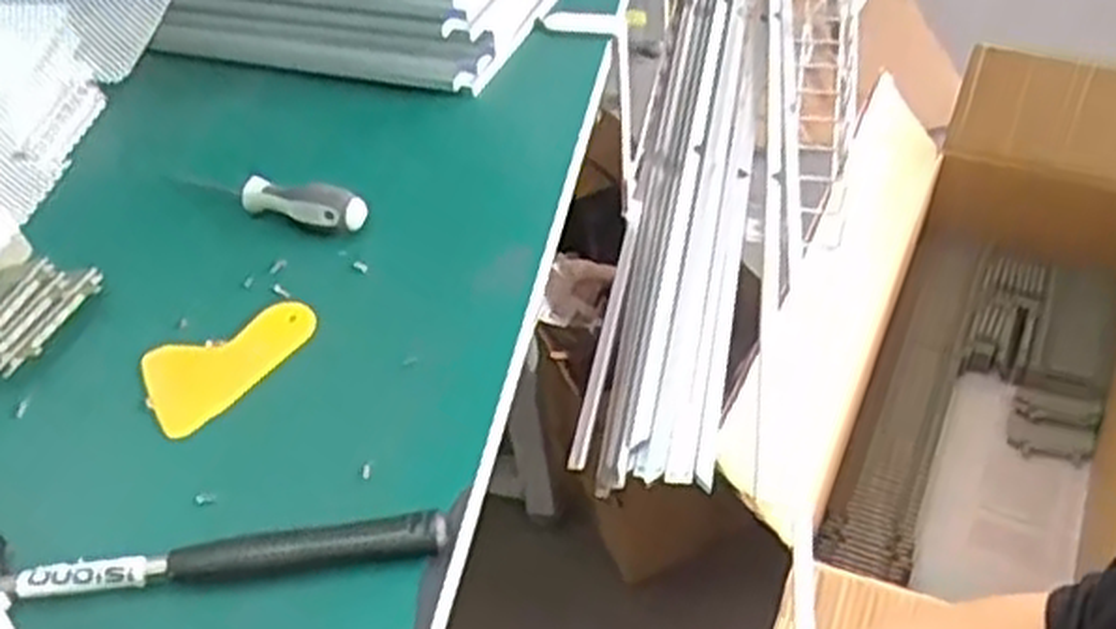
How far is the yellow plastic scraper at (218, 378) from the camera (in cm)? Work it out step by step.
Endpoints: (144, 390), (317, 325)
True size: about 10.8 cm
Apparent size = sqrt((317 - 144)^2 + (390 - 325)^2) = 185 px
Focal length: about 1070 px
Distance from the camera = focal length * true size / apparent size = 1070 * 10.8 / 185 = 62.5 cm
